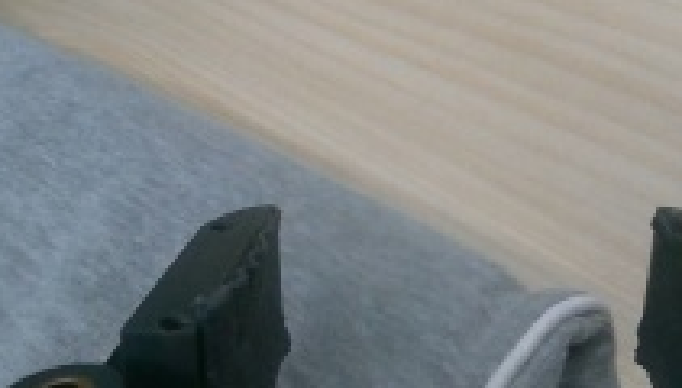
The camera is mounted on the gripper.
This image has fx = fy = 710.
The range from the camera to the spot at (379, 292) is 13 centimeters.
In this image, the depth of the spot at (134, 250) is roughly 16 centimeters.
In terms of distance to the camera, between the spot at (515, 266) and the spot at (576, 347) the larger belongs to the spot at (515, 266).
The distance between the lens and the spot at (664, 11) is 18 centimeters.
How much farther the spot at (11, 98) is than the spot at (460, 360) from the camera: 8 centimeters.
The distance separating the spot at (460, 360) and the spot at (134, 250) is roughly 8 centimeters.
